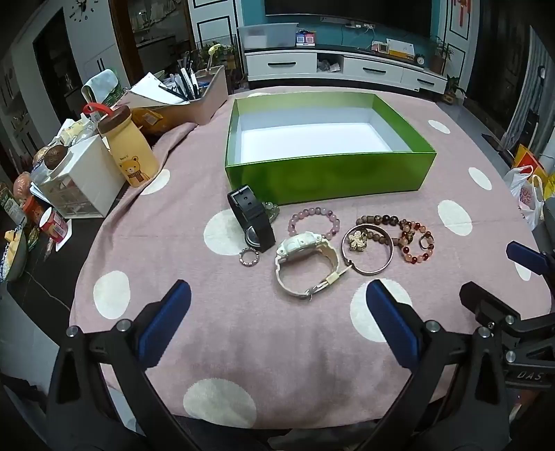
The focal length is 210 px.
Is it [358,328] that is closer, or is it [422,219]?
[358,328]

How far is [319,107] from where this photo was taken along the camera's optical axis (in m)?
0.361

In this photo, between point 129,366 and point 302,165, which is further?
point 302,165

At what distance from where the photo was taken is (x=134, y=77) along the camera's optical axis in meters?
1.642

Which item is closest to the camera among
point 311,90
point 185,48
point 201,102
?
point 201,102

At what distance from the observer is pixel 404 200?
268 mm

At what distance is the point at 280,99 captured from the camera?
1.124 feet

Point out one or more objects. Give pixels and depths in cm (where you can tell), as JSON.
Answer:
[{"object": "gold flower brooch", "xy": [357, 241], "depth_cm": 22.3}, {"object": "small dark ring", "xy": [424, 241]}]

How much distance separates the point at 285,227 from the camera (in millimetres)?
255

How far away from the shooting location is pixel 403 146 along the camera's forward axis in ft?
0.969

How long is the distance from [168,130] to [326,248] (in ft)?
1.399

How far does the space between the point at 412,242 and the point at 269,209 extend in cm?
18.4

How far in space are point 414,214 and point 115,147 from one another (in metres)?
0.466

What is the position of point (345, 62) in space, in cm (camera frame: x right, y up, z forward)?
(58.4, 135.3, 140.3)

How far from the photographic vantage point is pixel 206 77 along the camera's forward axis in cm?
42.9

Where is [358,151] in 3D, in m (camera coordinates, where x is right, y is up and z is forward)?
(0.139, 0.117, 0.334)

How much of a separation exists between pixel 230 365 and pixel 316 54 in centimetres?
198.0

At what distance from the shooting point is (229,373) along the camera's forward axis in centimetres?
15.9
